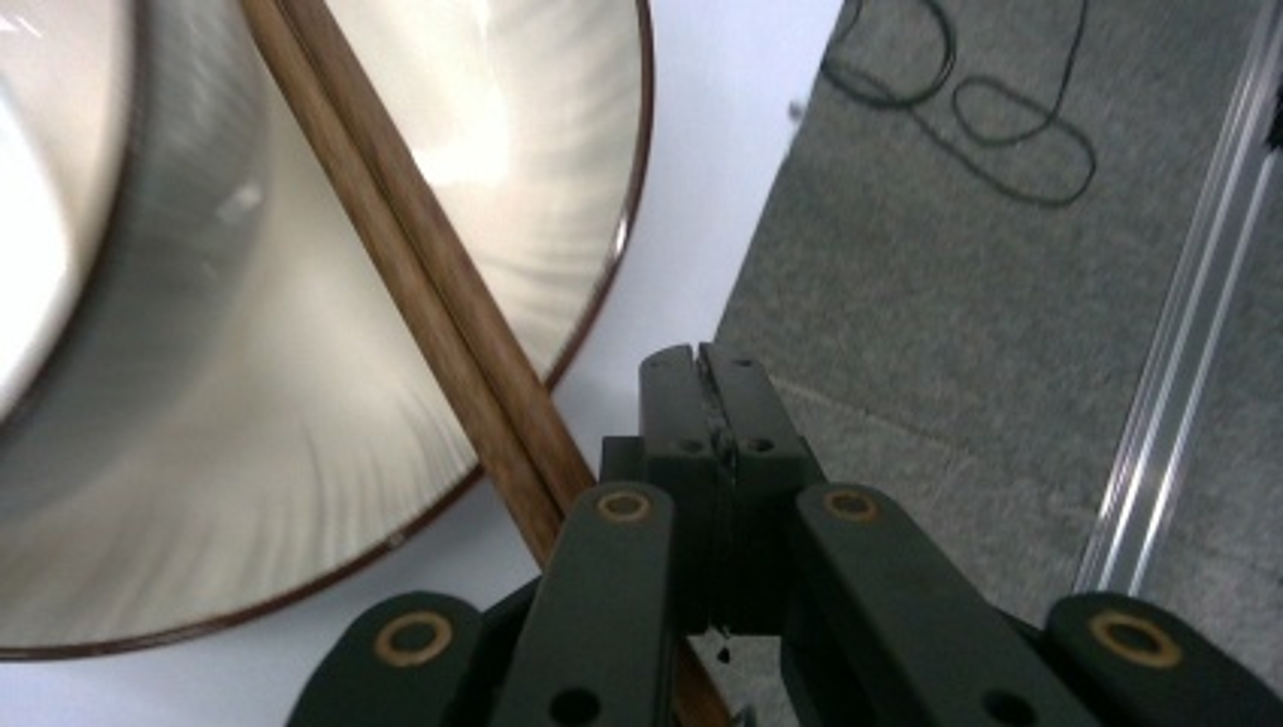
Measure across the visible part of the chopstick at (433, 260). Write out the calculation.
True span ≈ 1.1 cm
Edge pixels: (388, 285), (462, 245)
Span in the image = √((462 - 388)² + (285 - 245)²) = 84 px
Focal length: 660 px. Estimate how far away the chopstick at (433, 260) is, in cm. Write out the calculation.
Distance = focal length × true span / span in the image = 660 × 1.1 / 84 = 8.6 cm
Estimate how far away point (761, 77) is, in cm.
14.7
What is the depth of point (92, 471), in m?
0.117
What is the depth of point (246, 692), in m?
0.127
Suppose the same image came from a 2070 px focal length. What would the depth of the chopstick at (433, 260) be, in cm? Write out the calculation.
Distance = focal length × true span / span in the image = 2070 × 1.1 / 84 = 27.1 cm
